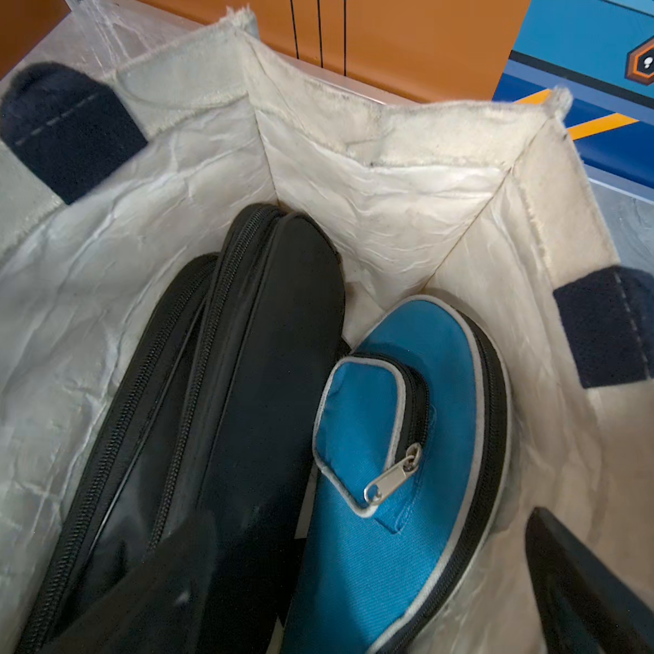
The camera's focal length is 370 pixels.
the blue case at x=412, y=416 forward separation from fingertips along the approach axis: 3.7 in
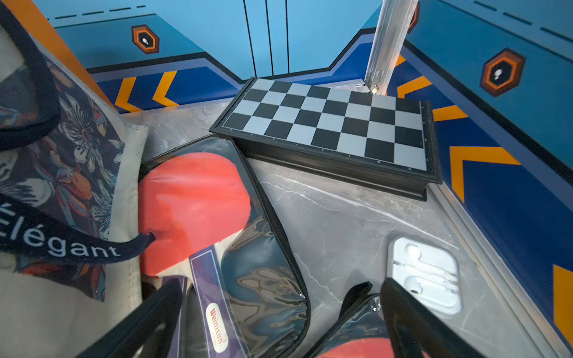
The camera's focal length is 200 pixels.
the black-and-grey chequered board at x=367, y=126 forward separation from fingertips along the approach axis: 9.2 in
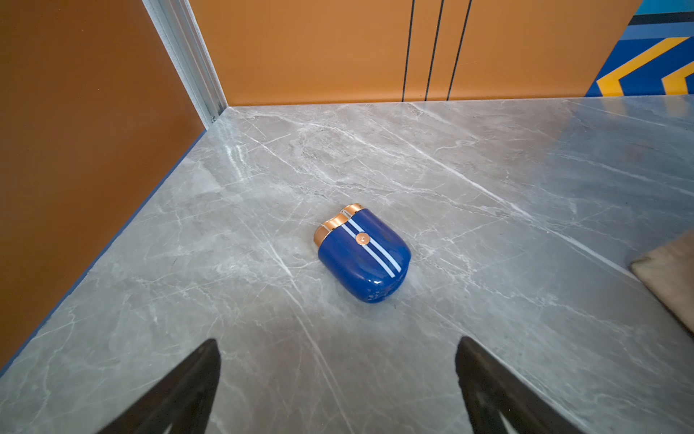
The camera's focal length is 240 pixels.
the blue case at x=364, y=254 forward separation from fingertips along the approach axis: 3.0 in
